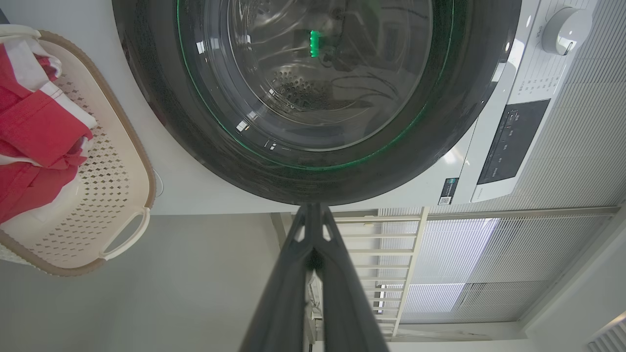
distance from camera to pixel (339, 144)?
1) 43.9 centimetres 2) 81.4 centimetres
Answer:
1
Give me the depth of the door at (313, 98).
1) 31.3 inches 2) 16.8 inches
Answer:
2
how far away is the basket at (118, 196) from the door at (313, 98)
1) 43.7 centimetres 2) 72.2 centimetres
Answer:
1
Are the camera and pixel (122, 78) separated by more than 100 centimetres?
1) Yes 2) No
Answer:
2
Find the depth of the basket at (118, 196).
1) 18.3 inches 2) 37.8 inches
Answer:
1
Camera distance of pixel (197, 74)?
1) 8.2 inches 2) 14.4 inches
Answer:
2
